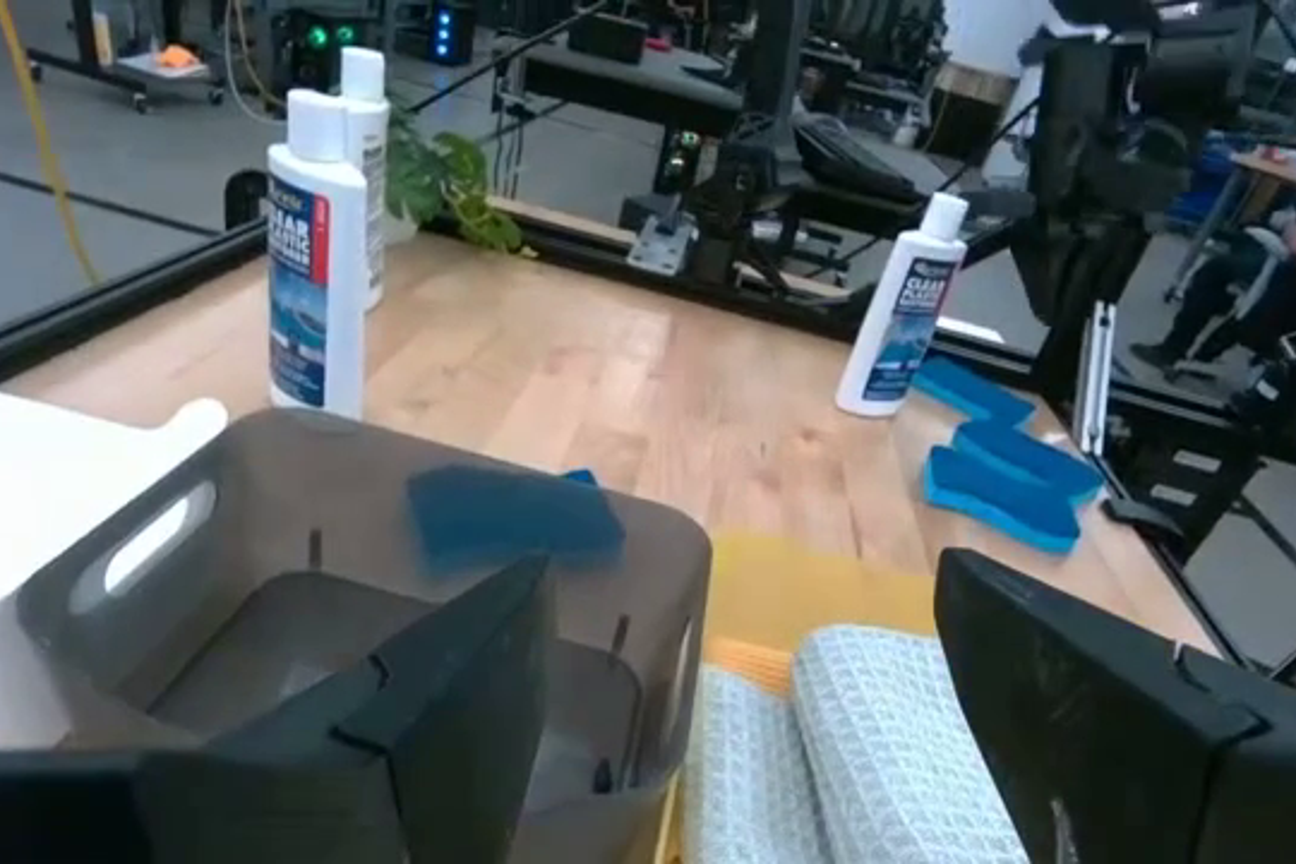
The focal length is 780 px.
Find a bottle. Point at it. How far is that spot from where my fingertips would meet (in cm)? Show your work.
Where the fingertips would meet: at (743, 576), depth: about 11.0 cm
Bottle: at (896, 332), depth: about 60.5 cm
Ahead = object depth - fingertip depth = 60.5 - 11.0 = 49.5 cm
Right of the fingertips: about 16.5 cm
Down from the fingertips: about -10.3 cm
Total distance = sqrt(ahead^2 + right^2 + down^2) = sqrt(49.5^2 + 16.5^2 + (-10.3)^2) = 53.2 cm
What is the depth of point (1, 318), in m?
1.98
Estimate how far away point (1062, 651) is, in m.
0.08
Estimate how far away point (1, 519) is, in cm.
23.9
